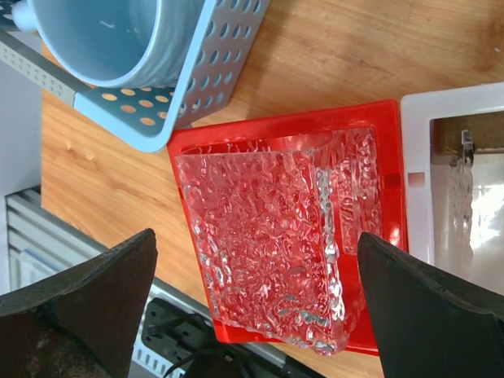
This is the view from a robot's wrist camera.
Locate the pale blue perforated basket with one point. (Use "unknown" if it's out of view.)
(153, 110)
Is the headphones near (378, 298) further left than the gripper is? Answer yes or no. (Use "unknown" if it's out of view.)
unknown
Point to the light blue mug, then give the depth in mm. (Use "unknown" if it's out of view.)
(103, 37), 220 mm
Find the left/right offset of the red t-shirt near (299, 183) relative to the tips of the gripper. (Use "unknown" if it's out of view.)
unknown
